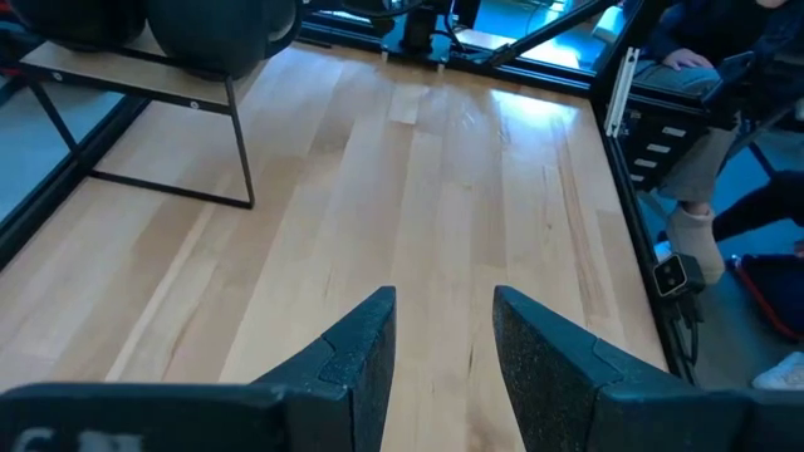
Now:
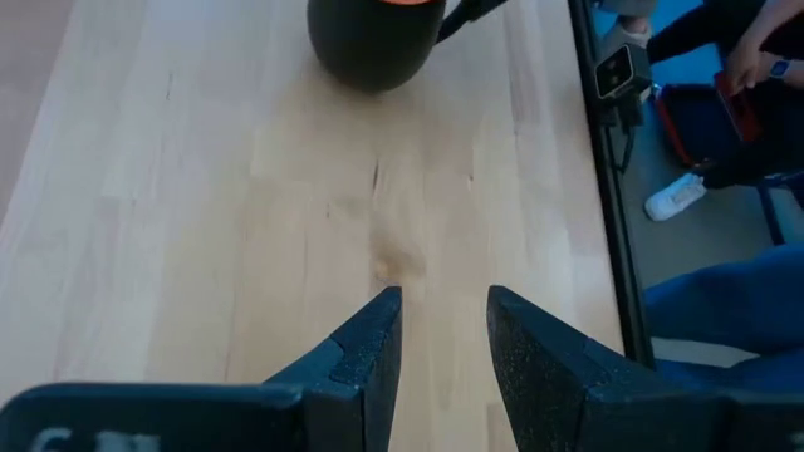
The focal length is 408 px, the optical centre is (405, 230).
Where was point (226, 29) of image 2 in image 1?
[366, 246]
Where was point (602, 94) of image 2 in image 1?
[663, 292]
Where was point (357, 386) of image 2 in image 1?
on the gripper
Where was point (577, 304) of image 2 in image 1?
out of view
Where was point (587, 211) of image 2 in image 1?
hidden
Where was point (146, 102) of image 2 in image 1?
[312, 298]
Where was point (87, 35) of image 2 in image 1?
[281, 253]
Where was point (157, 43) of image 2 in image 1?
[322, 257]
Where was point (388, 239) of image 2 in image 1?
[482, 415]
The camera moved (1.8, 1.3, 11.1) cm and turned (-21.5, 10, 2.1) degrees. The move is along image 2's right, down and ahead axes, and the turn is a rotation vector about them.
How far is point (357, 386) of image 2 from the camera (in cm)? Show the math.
Same point in image 1: it moves with the camera, so can't triangulate
Depth ≈ 5.7 cm
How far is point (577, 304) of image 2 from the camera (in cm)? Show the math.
Same point in image 1: out of view, so can't triangulate
Depth ≈ 36.2 cm
